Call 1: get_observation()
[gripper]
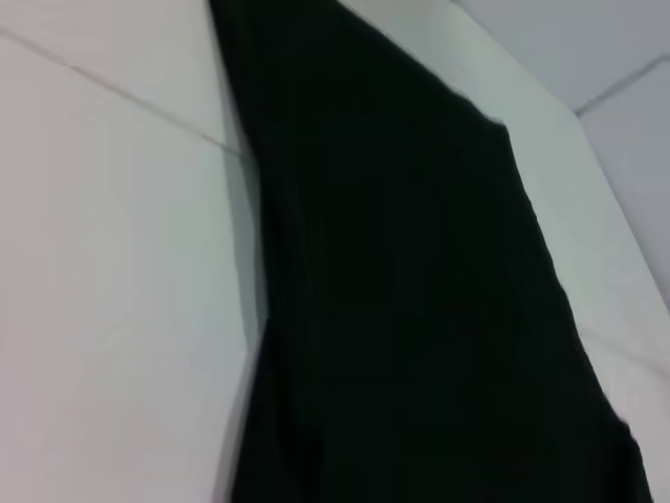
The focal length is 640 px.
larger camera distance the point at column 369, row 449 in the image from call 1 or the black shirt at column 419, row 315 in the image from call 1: black shirt at column 419, row 315 in the image from call 1
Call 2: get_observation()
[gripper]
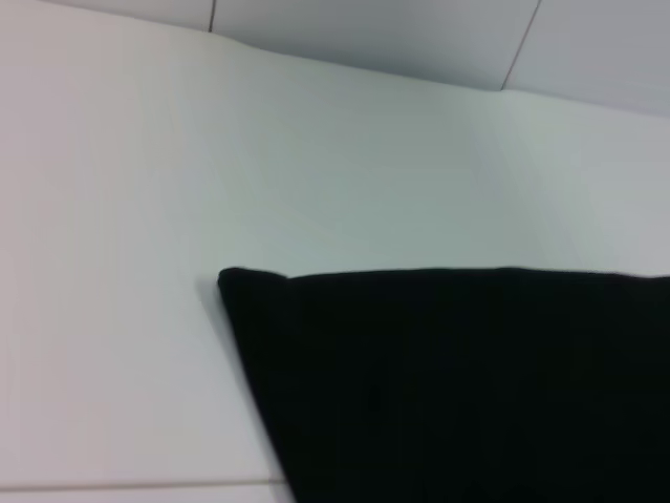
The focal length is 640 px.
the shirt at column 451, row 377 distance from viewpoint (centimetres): 36.3
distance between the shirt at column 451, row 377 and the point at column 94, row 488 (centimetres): 19.4
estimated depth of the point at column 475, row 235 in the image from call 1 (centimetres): 56.6
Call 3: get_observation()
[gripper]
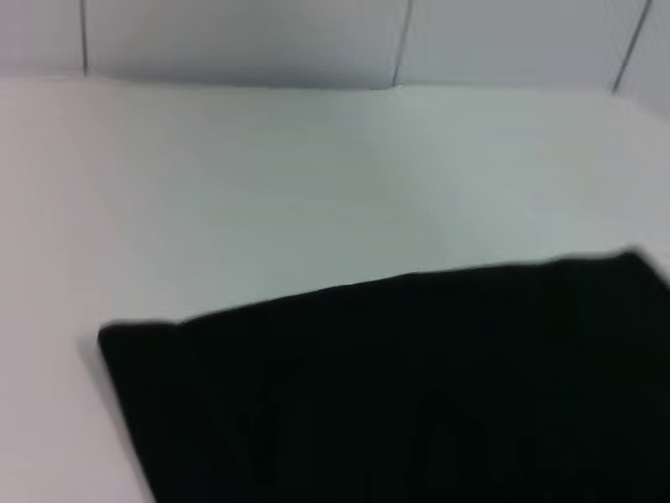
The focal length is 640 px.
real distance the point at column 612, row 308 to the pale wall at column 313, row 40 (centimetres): 42.8
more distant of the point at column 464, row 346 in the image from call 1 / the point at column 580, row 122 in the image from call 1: point at column 580, row 122 in the image from call 1
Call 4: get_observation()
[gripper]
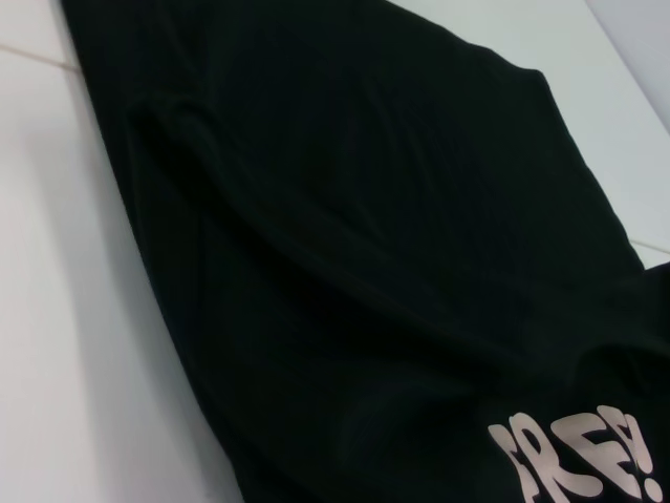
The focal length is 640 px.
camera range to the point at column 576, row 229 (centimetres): 47.0
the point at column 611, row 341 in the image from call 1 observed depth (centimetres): 71.5
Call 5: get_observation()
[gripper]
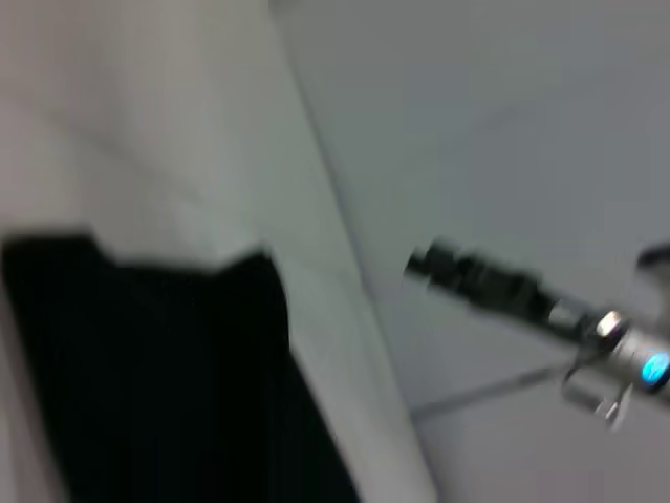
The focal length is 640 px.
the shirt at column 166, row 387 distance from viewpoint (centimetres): 36.6
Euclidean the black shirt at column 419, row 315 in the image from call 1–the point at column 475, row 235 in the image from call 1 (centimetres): 15.4
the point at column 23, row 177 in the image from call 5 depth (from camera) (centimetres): 34.2
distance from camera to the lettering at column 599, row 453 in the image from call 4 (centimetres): 32.4
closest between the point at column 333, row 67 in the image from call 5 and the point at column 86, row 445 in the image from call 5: point at column 86, row 445 in the image from call 5
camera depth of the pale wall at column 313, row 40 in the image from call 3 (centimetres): 71.5
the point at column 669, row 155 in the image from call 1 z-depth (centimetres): 101.4
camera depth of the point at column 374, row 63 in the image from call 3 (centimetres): 75.8
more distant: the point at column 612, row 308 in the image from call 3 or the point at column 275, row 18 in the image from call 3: point at column 275, row 18 in the image from call 3
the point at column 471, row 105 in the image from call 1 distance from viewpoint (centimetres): 73.3
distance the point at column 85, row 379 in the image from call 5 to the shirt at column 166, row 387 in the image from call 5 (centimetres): 6.5
